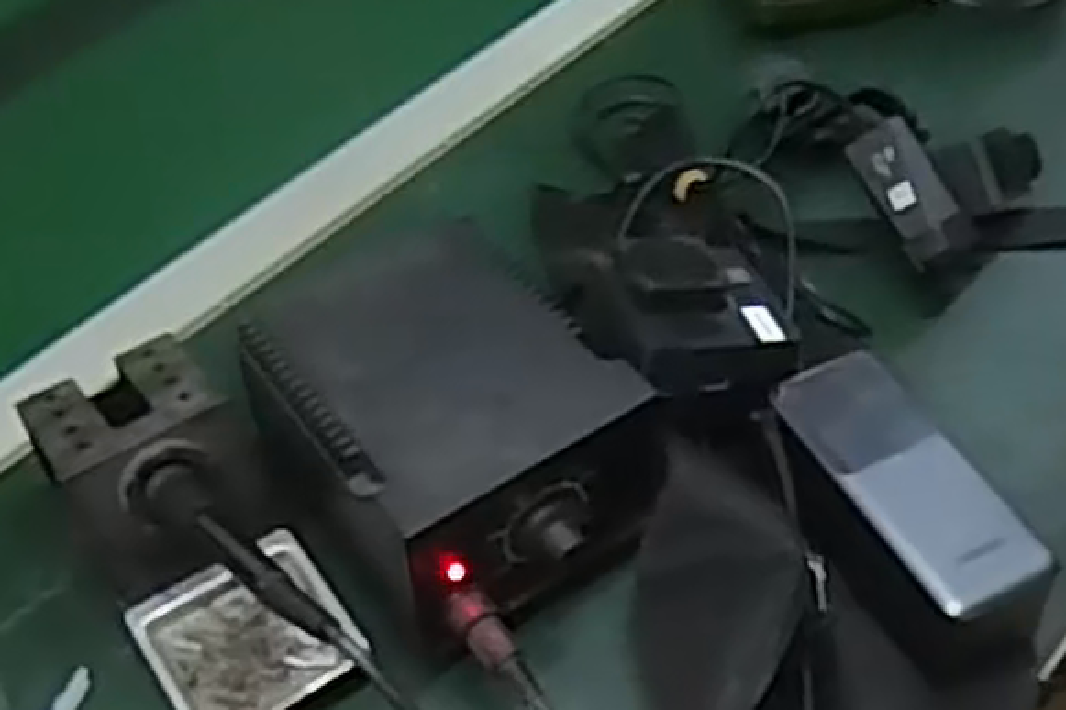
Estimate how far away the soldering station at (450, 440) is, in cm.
58.0
